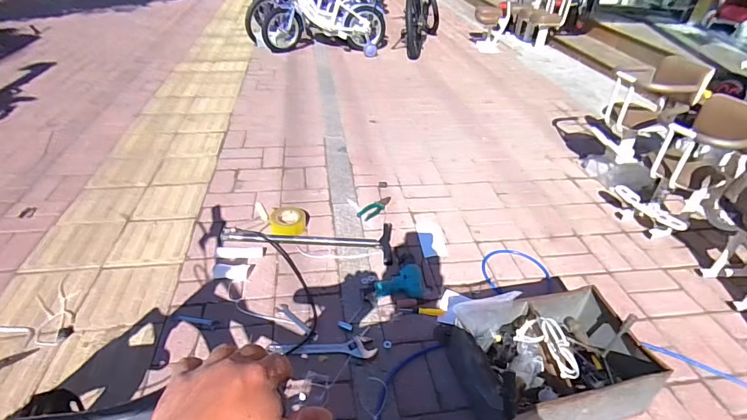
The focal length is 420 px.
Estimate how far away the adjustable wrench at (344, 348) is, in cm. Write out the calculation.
Edges: (269, 345), (377, 351)
Real span across the view ≈ 29.2 cm
Span in the image = √((377 − 269)² + (351 − 345)²) = 108 px
Depth = focal length × real span / span in the image = 420 × 29.2 / 108 = 113.6 cm
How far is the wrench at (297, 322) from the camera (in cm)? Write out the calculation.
Edges: (278, 305), (316, 338)
Real span across the view ≈ 14.6 cm
Span in the image = √((316 − 278)² + (338 − 305)²) = 50 px
Depth = focal length × real span / span in the image = 420 × 14.6 / 50 = 122.6 cm
